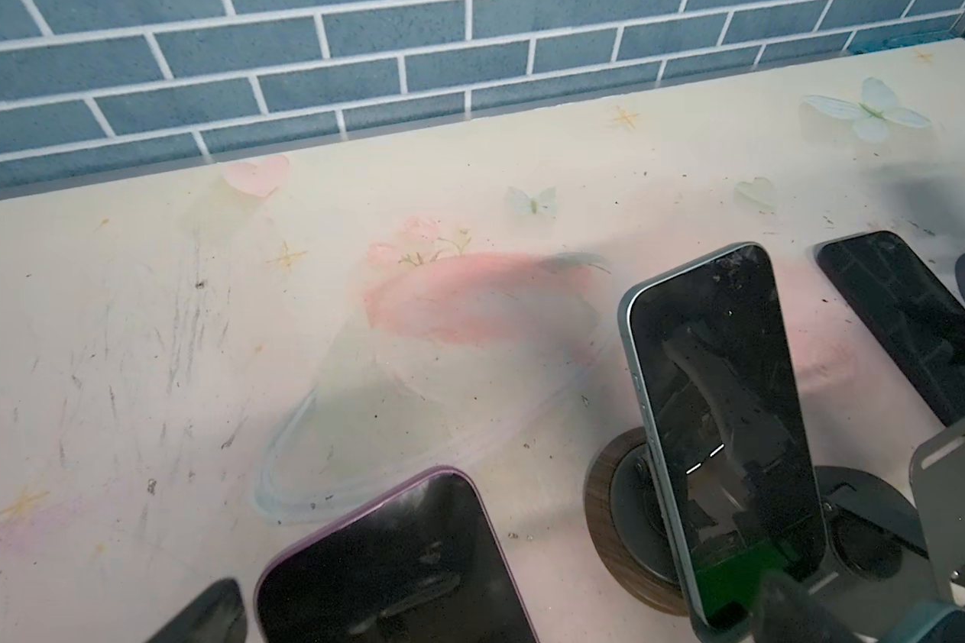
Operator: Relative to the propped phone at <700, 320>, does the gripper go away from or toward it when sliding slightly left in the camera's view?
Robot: Away from
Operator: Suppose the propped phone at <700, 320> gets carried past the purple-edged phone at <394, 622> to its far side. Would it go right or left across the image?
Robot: Left
